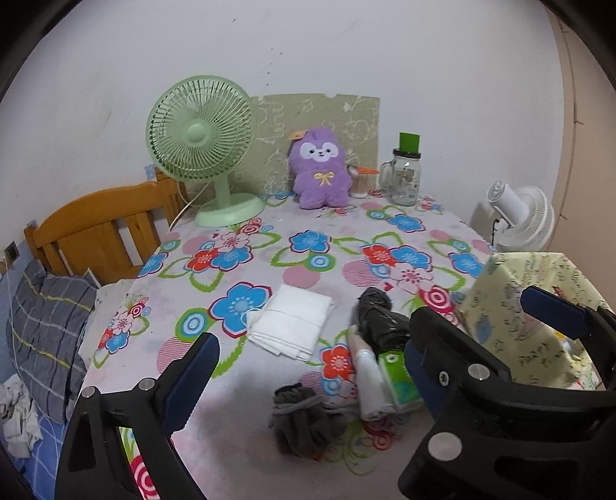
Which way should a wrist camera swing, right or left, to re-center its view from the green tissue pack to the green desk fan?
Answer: left
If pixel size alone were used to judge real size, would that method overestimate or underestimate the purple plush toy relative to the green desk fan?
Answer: underestimate
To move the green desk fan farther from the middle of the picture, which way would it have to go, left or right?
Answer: left
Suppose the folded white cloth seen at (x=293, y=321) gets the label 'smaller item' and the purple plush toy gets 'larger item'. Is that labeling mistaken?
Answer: no
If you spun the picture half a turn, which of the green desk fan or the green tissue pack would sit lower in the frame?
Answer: the green desk fan
